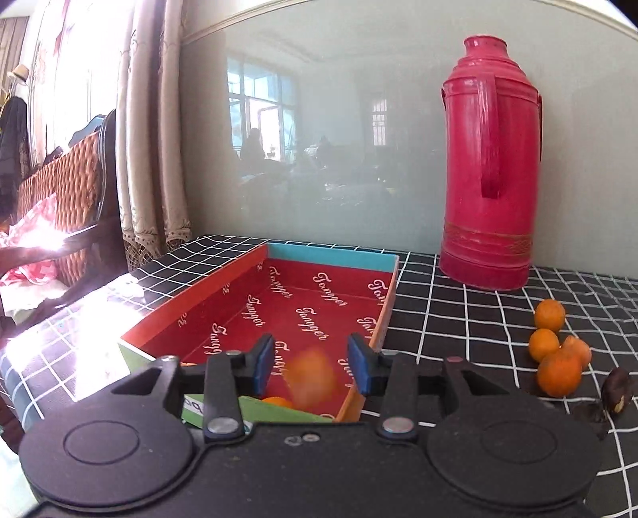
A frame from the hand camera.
Length of the straight line joining point (393, 316) and point (523, 178), in cm?
Answer:
around 24.8 cm
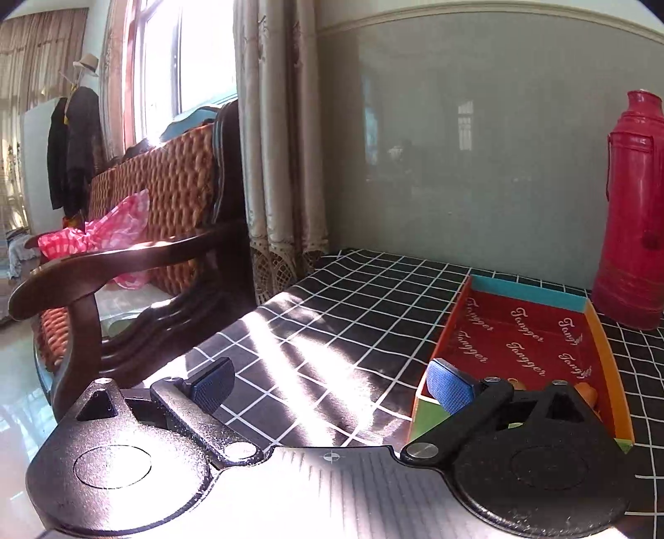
Length of the straight line joining point (356, 394) and point (230, 422), in cm?
Answer:
around 11.5 cm
